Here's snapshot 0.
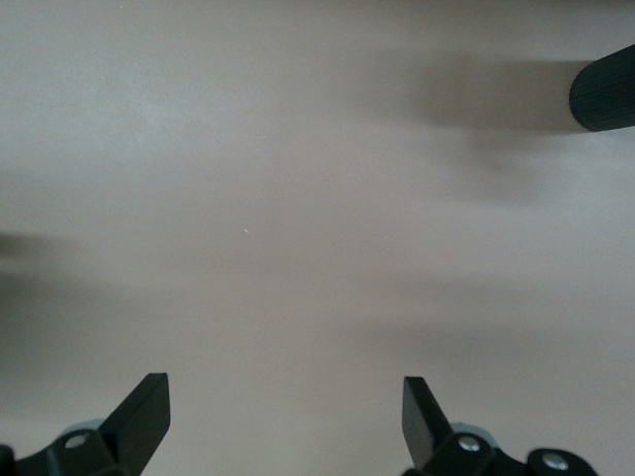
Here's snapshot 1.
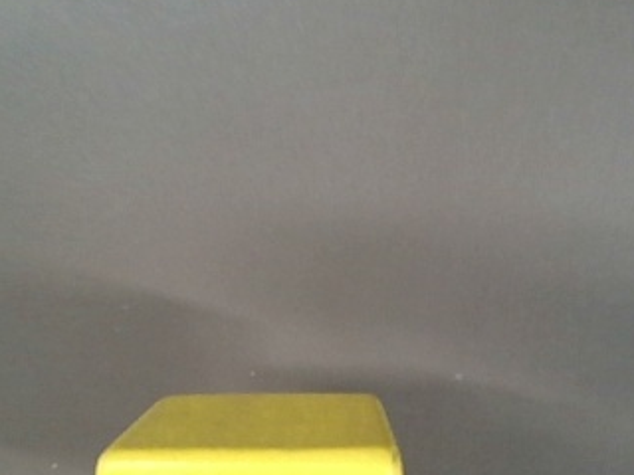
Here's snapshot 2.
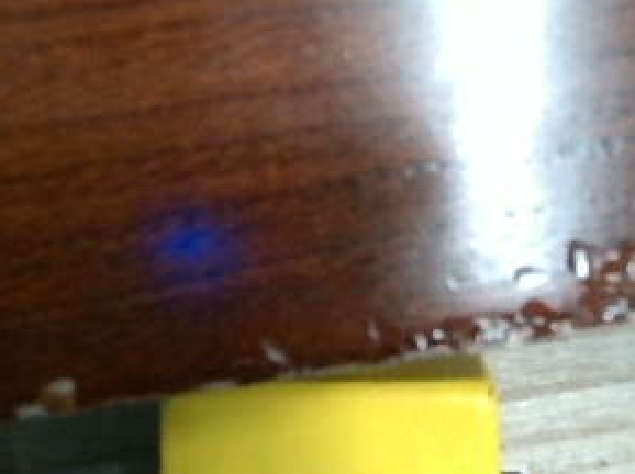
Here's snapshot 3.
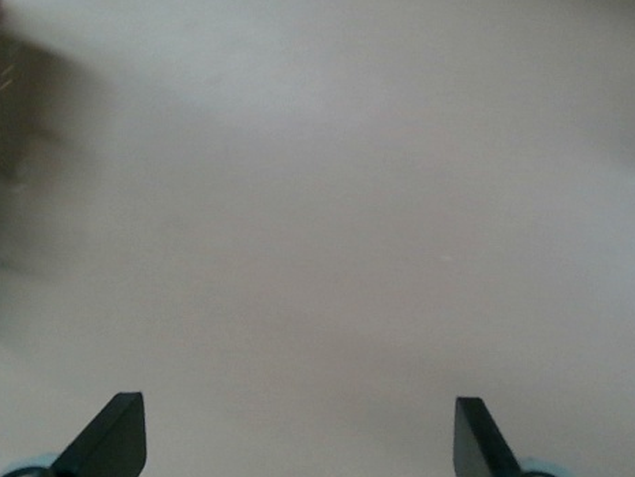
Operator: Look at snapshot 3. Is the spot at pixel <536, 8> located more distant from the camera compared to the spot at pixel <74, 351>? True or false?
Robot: False
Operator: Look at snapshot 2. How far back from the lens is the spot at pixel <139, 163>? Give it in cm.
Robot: It's roughly 8.5 centimetres from the lens.
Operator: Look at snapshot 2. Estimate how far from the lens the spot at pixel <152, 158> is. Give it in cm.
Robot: That's 8.5 centimetres.
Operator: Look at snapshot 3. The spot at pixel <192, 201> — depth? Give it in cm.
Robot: It's 62.4 centimetres away.
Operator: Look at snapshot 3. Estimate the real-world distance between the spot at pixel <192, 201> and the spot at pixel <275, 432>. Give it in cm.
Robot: Roughly 29.3 centimetres.
